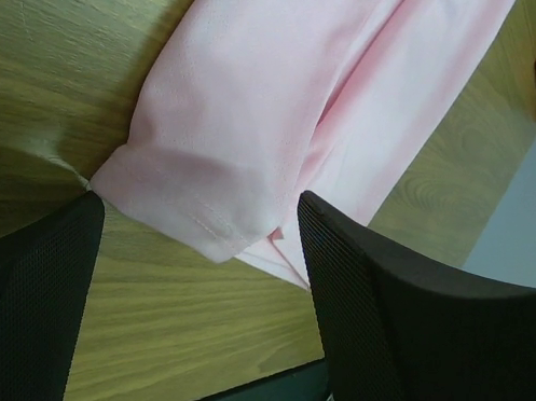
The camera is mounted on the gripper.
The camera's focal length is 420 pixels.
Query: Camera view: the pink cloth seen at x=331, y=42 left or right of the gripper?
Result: right
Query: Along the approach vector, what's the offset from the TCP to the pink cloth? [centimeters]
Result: around 9.2 cm
